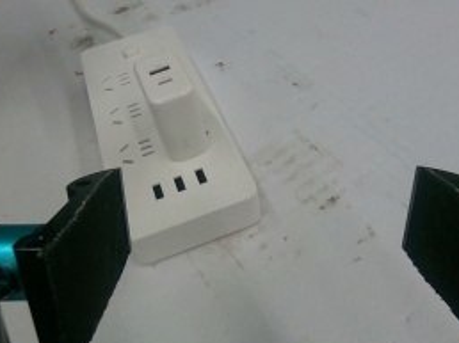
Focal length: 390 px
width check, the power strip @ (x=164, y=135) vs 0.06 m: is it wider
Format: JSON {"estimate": true}
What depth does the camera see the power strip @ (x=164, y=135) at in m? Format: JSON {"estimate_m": 0.241}
